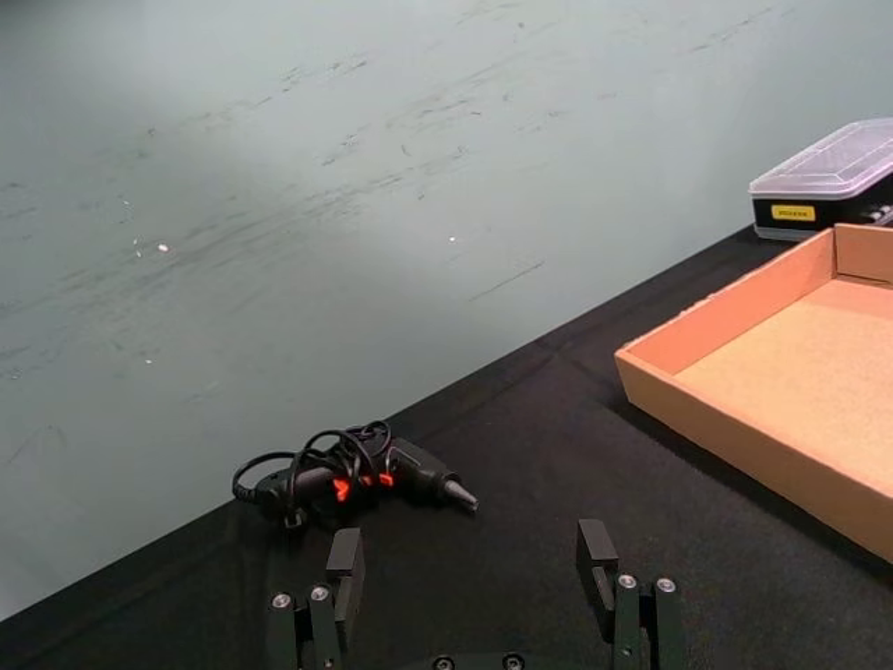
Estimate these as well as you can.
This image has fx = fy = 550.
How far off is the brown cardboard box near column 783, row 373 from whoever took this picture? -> 331 mm
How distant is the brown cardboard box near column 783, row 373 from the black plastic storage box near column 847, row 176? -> 209 mm
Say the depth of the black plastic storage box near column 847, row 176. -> 430 mm
